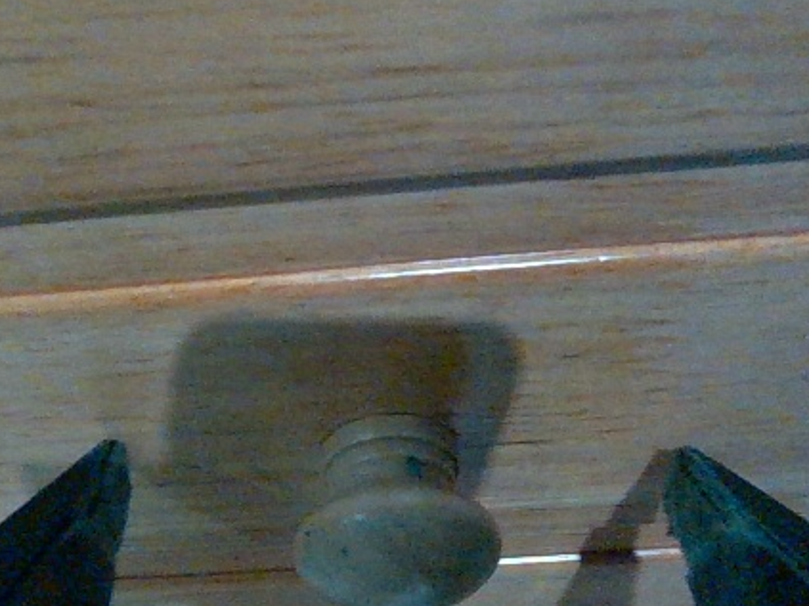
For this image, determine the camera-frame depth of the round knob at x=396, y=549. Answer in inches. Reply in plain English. Estimated at 3.4 inches.
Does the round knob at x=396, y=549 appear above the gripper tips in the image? No.
